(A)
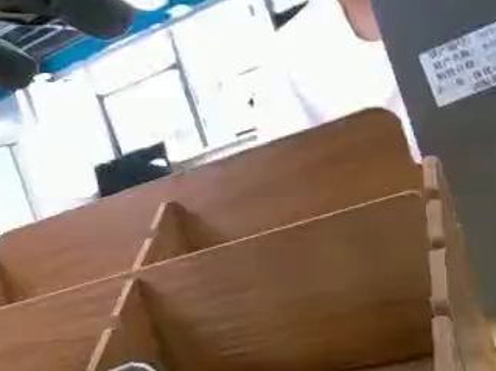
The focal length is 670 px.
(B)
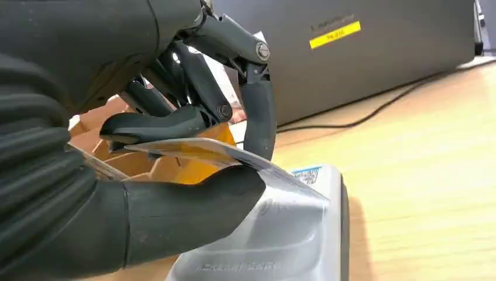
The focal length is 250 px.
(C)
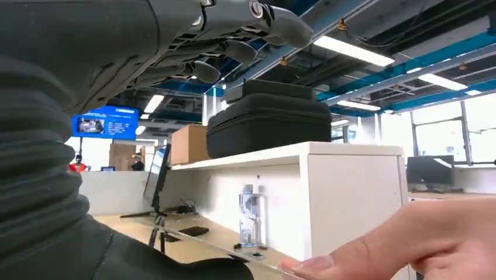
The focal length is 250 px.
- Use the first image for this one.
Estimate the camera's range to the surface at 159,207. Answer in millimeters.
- 314 millimeters
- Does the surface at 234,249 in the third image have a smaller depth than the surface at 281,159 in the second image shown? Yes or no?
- no
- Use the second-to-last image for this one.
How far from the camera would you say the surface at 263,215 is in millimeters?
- 152 millimeters
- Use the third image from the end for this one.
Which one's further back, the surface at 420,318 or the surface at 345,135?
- the surface at 345,135
